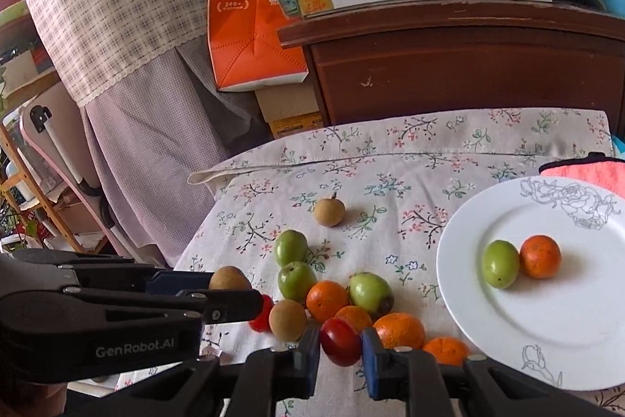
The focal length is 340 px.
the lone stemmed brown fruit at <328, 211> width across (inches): 1
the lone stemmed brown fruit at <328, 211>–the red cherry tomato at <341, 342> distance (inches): 7
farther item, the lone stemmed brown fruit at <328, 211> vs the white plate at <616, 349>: lone stemmed brown fruit
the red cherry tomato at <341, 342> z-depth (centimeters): 13
